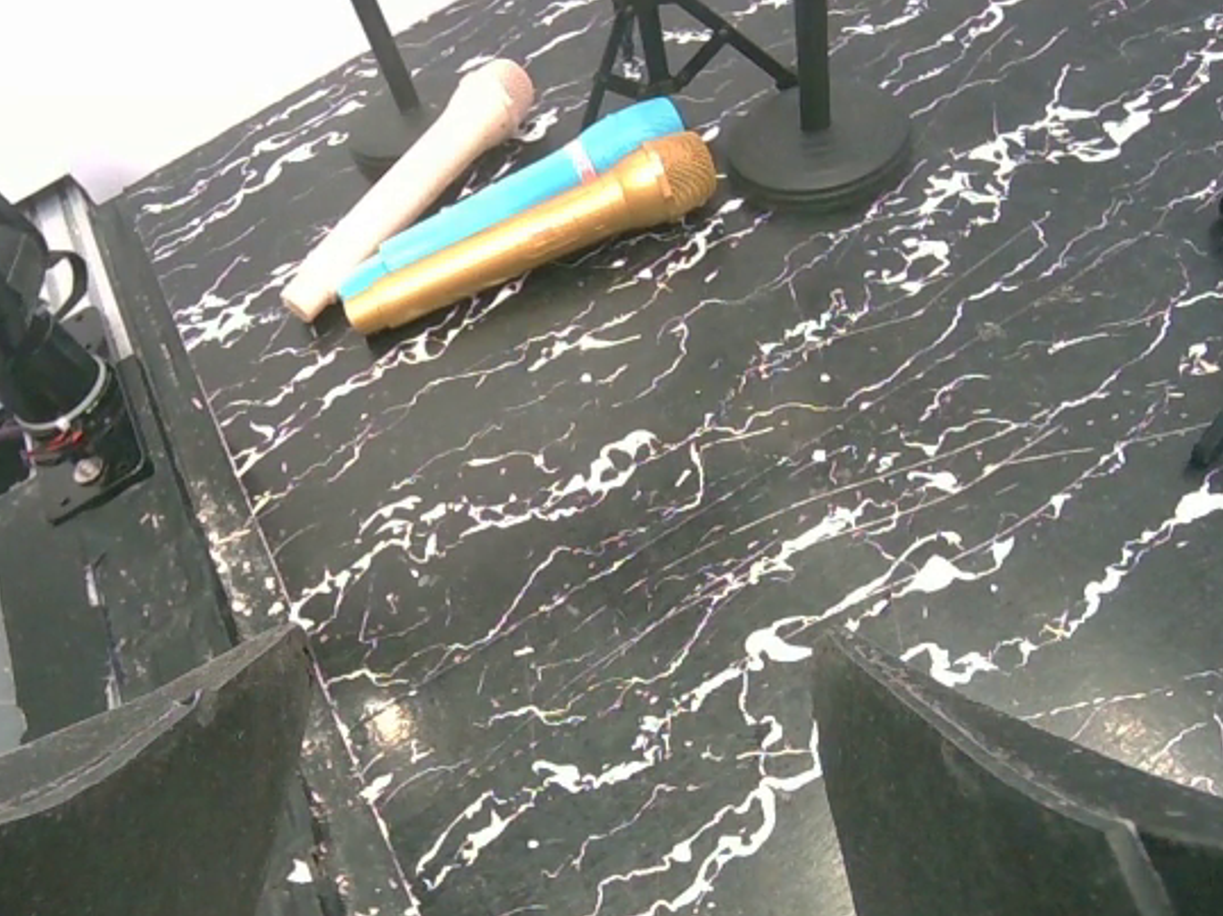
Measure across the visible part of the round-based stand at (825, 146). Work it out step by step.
Actual size ≈ 10.5 cm
Opposite edges: (728, 171), (909, 126)
Size in the image = √((909 − 728)² + (171 − 126)²) = 187 px
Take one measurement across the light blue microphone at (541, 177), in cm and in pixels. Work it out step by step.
Actual size ≈ 23.4 cm
Opposite edges: (338, 287), (674, 106)
Size in the image = √((674 − 338)² + (287 − 106)²) = 382 px
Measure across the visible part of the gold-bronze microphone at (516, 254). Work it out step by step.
Actual size ≈ 22.6 cm
Opposite edges: (368, 331), (710, 156)
Size in the image = √((710 − 368)² + (331 − 156)²) = 384 px
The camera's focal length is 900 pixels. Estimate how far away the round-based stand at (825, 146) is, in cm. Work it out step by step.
Distance = focal length × actual size / size in the image = 900 × 10.5 / 187 = 50.5 cm
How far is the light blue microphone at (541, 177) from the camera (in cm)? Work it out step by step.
Distance = focal length × actual size / size in the image = 900 × 23.4 / 382 = 55.1 cm
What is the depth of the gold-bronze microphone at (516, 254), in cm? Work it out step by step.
Distance = focal length × actual size / size in the image = 900 × 22.6 / 384 = 53.0 cm
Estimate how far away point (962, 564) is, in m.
0.373
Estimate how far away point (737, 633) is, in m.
0.383
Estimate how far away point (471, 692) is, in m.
0.402
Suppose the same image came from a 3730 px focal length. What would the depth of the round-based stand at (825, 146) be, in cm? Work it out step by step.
Distance = focal length × actual size / size in the image = 3730 × 10.5 / 187 = 209.4 cm
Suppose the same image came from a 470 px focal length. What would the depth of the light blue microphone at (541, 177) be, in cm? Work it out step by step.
Distance = focal length × actual size / size in the image = 470 × 23.4 / 382 = 28.8 cm
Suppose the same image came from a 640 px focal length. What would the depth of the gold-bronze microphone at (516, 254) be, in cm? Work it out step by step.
Distance = focal length × actual size / size in the image = 640 × 22.6 / 384 = 37.7 cm
